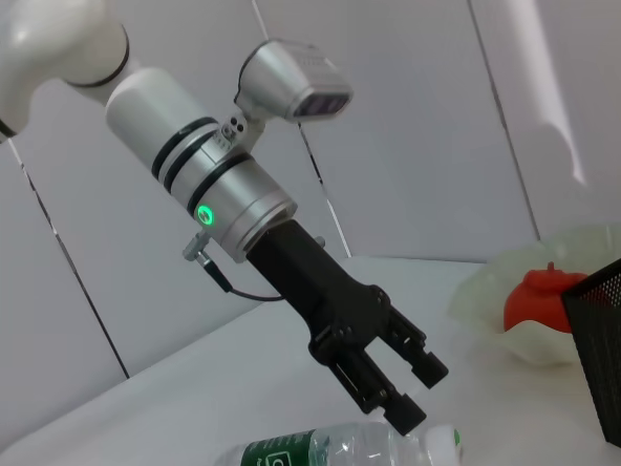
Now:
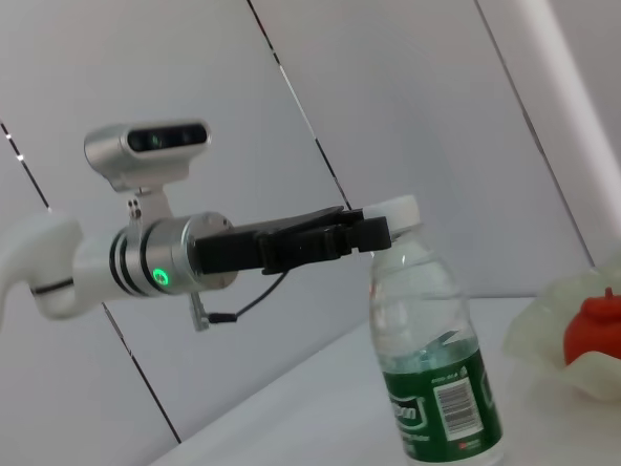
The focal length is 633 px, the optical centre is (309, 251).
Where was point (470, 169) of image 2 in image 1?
[434, 135]
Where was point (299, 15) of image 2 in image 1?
out of view
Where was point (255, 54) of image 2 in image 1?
out of view
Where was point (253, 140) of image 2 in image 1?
[221, 82]
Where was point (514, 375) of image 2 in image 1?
[455, 336]
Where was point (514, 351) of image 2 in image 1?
[458, 314]
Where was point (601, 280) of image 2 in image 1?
[545, 254]
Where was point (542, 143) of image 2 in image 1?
[506, 117]
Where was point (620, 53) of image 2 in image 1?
[589, 37]
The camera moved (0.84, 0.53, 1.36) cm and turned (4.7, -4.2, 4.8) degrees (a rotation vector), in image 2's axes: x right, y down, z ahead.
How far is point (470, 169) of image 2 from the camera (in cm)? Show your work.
Match in image 1: (434, 135)
Lens distortion: small
Corrected for the turn = (434, 135) rotated by (-4.7, 4.2, -4.8) degrees = (473, 174)
Disparity in y = 174 - 169 = 5 px, too small to triangulate
Estimated depth: about 76.6 cm
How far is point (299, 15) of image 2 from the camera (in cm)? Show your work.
Match in image 1: out of view, so can't triangulate
Estimated depth: about 89.8 cm
